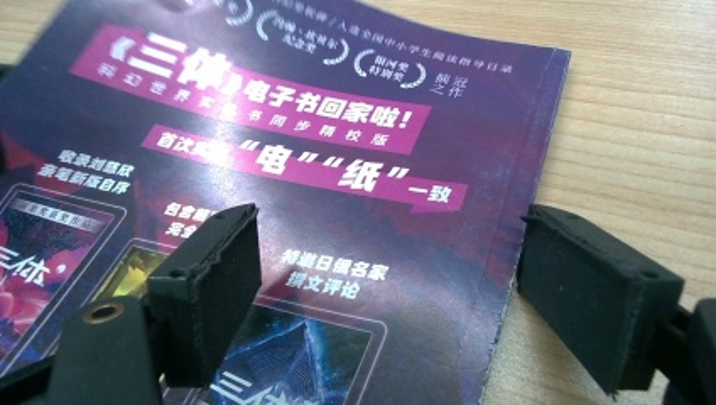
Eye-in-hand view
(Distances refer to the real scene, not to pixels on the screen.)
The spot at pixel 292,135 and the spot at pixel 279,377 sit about 7.9 cm from each other.
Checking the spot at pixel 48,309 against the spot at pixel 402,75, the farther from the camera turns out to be the spot at pixel 402,75.
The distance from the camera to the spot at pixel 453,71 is 14.1 cm.
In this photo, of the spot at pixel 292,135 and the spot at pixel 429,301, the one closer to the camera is the spot at pixel 429,301.
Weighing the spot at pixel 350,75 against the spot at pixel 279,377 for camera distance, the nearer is the spot at pixel 279,377.
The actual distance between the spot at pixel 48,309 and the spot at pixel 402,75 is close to 13.6 cm.
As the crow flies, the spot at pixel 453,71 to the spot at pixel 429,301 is 9.0 cm.
